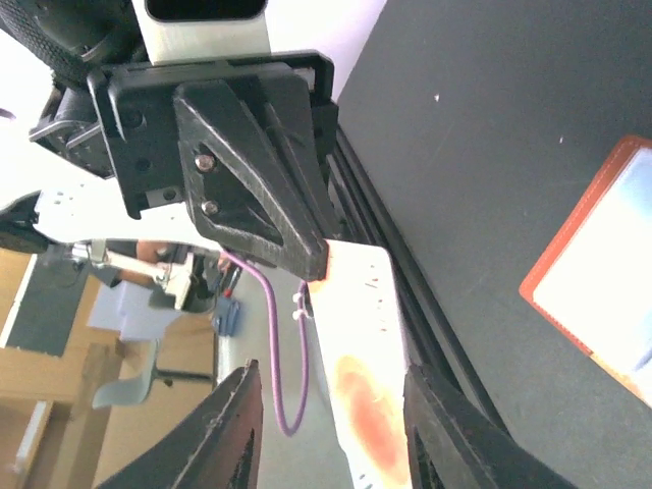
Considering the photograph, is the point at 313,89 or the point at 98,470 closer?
the point at 313,89

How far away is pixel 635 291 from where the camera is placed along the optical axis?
0.595 ft

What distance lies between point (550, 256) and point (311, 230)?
177 mm

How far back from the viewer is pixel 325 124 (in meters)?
0.197

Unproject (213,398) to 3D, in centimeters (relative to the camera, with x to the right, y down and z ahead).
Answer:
(-2.0, 2.9, 7.4)

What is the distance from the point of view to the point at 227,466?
73mm

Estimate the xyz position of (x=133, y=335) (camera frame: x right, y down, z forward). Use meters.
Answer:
(-1.670, 0.799, 3.522)

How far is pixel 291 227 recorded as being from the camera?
0.124 meters

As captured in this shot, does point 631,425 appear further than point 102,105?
Yes

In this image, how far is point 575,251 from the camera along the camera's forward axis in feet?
0.706

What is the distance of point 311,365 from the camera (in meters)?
0.477

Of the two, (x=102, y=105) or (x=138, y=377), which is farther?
(x=138, y=377)

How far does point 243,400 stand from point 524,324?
0.700 feet

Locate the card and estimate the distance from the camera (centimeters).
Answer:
(362, 378), 12.0 centimeters

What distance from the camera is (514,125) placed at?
0.285 meters

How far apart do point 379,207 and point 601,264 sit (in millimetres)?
248

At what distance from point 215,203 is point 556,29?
0.269 meters

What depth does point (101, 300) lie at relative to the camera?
3484mm
